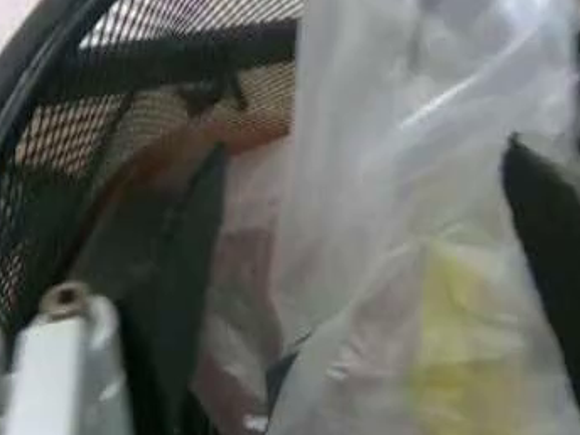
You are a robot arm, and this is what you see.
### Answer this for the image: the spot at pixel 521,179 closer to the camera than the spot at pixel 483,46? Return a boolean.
True

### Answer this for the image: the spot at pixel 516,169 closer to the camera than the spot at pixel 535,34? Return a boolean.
True

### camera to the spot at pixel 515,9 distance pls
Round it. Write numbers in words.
Six inches

